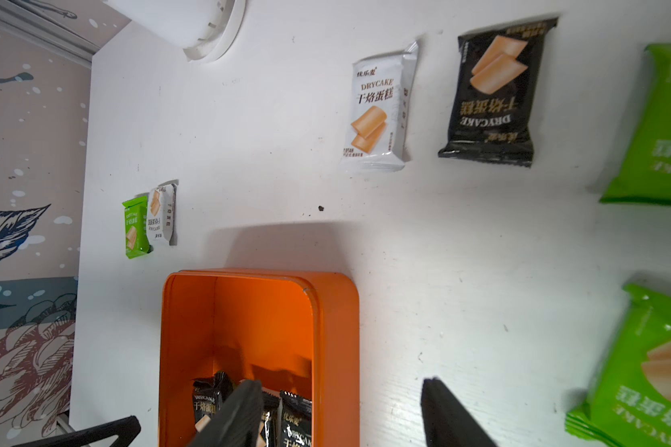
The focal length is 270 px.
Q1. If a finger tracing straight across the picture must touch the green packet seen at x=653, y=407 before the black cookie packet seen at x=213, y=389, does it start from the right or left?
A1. right

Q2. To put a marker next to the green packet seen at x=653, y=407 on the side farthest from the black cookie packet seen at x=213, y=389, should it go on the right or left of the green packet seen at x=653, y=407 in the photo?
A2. right

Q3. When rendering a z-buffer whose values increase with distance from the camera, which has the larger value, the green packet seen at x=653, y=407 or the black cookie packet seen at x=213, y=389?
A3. the black cookie packet

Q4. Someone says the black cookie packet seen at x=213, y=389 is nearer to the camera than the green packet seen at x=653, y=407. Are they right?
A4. no

